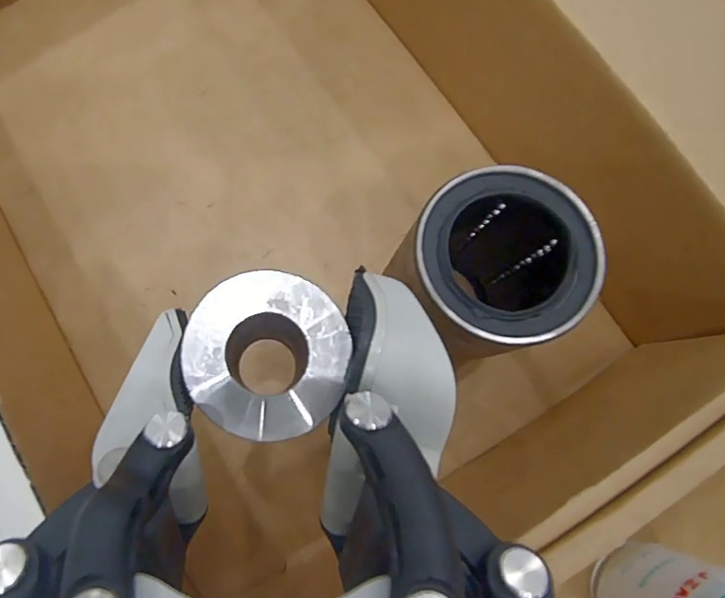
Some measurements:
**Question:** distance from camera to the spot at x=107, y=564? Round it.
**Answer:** About 6 cm

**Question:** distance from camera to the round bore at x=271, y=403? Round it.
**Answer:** About 10 cm

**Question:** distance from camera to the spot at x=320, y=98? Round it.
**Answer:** About 21 cm

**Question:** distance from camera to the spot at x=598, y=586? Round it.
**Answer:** About 18 cm

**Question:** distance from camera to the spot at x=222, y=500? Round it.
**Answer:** About 17 cm

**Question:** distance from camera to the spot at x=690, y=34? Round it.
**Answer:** About 20 cm

